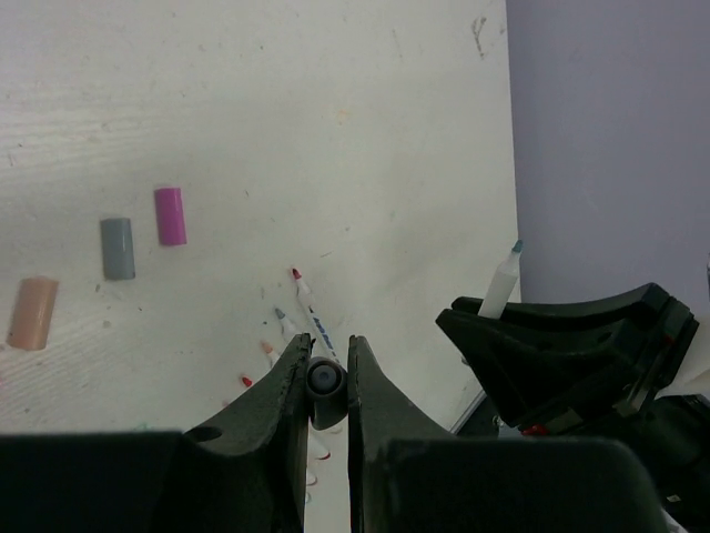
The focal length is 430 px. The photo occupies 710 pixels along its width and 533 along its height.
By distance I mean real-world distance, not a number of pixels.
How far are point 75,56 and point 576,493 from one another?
0.811 feet

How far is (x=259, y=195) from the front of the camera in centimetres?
28.0

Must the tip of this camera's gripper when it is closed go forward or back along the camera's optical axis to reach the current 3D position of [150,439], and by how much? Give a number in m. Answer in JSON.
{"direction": "back", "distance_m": 0.112}

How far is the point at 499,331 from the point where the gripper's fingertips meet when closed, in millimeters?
134

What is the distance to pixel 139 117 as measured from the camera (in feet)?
0.717

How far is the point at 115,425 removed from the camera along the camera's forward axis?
222mm

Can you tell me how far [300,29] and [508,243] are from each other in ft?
1.415

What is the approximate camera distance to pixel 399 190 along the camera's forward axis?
0.400 m

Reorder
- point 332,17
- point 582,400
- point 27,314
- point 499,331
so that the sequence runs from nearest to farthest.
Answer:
1. point 27,314
2. point 582,400
3. point 499,331
4. point 332,17

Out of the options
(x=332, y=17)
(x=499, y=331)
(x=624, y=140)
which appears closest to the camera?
(x=499, y=331)

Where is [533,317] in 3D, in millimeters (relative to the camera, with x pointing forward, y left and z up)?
(255, -101, -28)

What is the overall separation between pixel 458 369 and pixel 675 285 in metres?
0.326

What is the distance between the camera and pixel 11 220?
18.2 centimetres

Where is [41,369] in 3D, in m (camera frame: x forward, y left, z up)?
(0.195, 0.146, -0.045)

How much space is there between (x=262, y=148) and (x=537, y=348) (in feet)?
0.669

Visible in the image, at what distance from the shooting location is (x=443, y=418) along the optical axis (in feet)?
1.670

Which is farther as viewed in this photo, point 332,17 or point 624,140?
point 624,140

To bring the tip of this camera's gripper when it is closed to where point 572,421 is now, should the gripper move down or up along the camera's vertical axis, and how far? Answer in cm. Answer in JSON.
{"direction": "down", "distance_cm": 5.2}

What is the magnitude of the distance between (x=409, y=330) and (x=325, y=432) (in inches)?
5.32

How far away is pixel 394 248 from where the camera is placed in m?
0.401

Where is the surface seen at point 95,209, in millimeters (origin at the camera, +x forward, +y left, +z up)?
(207, 128, 29)

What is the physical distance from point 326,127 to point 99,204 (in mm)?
169

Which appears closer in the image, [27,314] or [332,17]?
[27,314]

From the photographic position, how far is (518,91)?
61.1 cm

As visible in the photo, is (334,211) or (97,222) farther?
(334,211)

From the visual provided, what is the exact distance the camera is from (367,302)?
37.8 centimetres

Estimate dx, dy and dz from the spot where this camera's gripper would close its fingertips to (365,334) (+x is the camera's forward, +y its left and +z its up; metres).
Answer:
(0.231, -0.011, -0.032)
